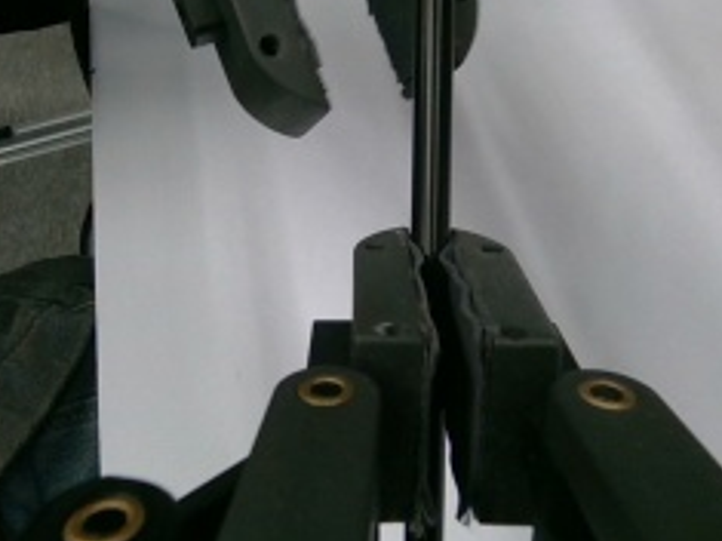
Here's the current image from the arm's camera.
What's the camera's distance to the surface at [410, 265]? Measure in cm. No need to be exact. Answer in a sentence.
Looking through the camera, the surface at [410, 265] is about 9 centimetres away.
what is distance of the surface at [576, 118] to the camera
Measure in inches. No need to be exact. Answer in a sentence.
Looking through the camera, the surface at [576, 118] is about 9 inches away.
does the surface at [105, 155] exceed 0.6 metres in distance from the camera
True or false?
false
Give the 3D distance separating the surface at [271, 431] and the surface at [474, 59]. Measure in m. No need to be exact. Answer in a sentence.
Measured point to point, the surface at [271, 431] and the surface at [474, 59] are 0.23 metres apart.
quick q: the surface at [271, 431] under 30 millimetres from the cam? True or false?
false
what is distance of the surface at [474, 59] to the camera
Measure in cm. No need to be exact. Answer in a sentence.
The surface at [474, 59] appears at a camera distance of 26 centimetres.
